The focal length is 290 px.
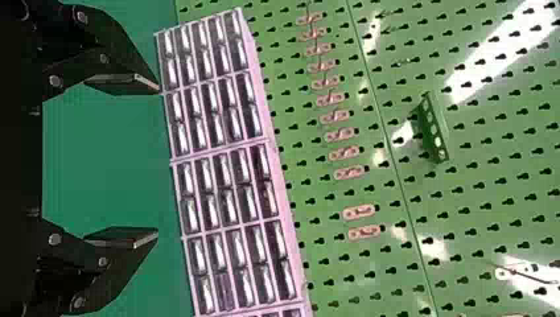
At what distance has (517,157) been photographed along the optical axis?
0.674 m

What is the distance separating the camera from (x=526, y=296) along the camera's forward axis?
2.029 feet

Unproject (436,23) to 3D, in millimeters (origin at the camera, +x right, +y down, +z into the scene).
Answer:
(411, -366, 747)

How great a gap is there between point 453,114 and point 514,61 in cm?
20.2

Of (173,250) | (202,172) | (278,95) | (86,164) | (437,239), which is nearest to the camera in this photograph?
(86,164)

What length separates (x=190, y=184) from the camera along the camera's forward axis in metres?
0.611

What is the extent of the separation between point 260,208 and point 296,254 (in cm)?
14.7

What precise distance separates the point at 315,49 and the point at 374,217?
1.555ft

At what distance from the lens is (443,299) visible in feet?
2.107

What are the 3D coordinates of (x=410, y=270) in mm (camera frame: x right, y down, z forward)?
(301, 255, 662)

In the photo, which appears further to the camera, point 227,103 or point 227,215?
point 227,103

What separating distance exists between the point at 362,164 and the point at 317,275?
11.60 inches

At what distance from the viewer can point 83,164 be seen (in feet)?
1.283

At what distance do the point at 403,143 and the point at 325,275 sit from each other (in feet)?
1.243

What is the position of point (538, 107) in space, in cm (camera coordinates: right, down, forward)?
(61.6, -12.8, 67.6)

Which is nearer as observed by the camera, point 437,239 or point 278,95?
point 437,239

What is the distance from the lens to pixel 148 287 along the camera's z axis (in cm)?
46.2

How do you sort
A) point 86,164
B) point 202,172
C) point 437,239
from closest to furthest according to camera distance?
point 86,164 < point 202,172 < point 437,239

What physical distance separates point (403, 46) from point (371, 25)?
4.10 inches

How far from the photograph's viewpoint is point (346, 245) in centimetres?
69.3

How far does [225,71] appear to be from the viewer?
0.646 metres

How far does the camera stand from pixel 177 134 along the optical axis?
63.7cm

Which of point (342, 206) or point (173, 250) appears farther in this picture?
point (342, 206)
